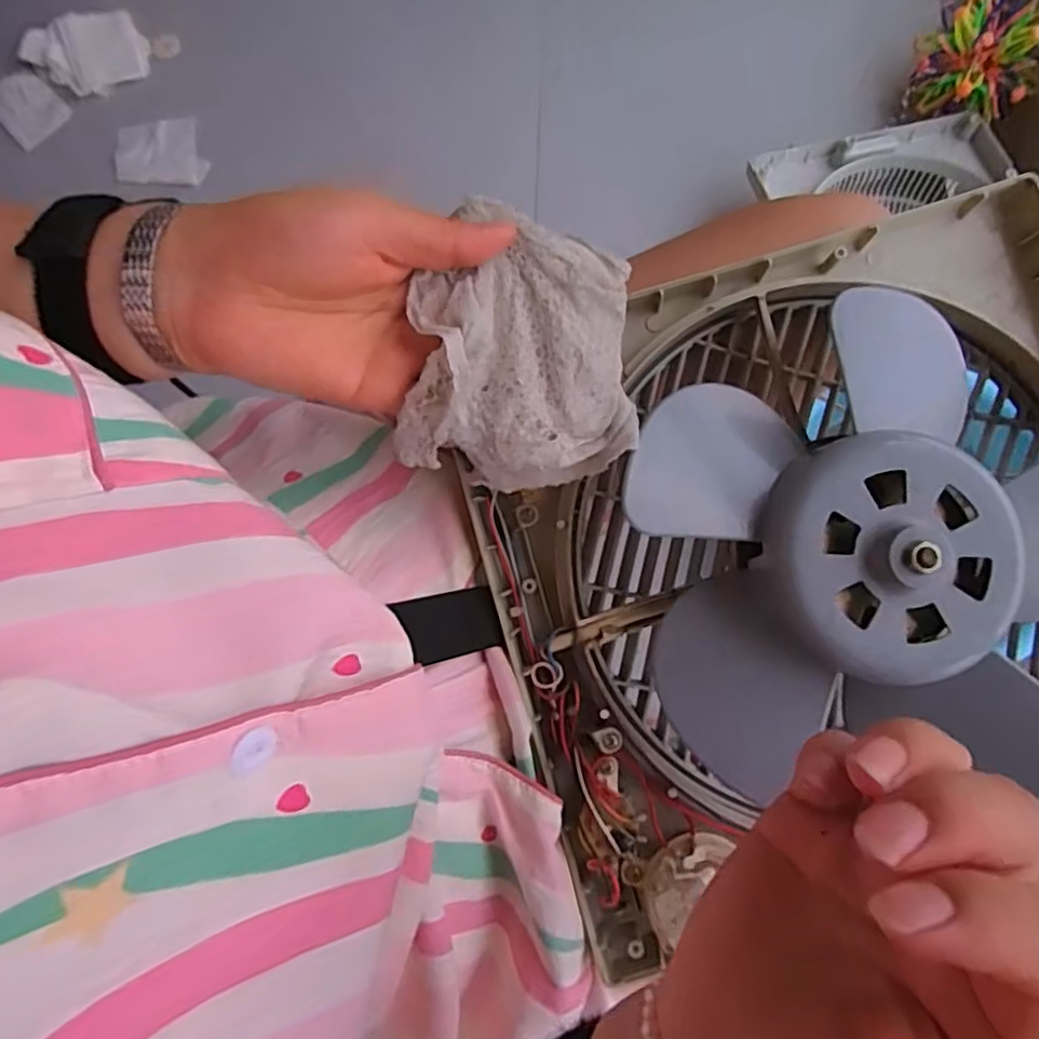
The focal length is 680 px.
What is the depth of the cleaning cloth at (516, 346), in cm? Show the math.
Opposite edges: (500, 204), (502, 493)
Physical span ≈ 12.3 cm
Apparent span = √((502 - 500)² + (493 - 204)²) = 289 px
Depth = focal length · physical span / apparent span = 680 · 12.3 / 289 = 28.9 cm
